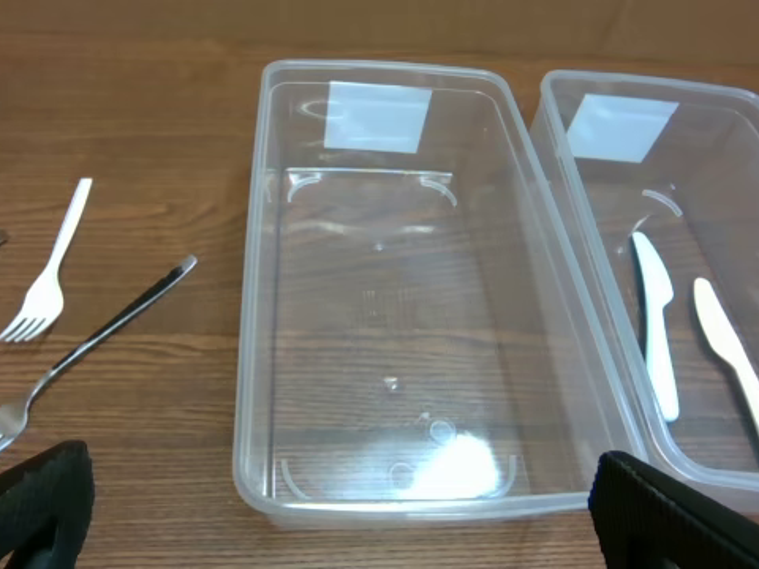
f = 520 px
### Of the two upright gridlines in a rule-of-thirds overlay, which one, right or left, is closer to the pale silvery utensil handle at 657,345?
right

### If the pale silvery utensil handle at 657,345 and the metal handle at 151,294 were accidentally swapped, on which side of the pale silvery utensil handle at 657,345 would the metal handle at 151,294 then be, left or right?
right

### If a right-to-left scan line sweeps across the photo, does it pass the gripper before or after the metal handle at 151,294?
before

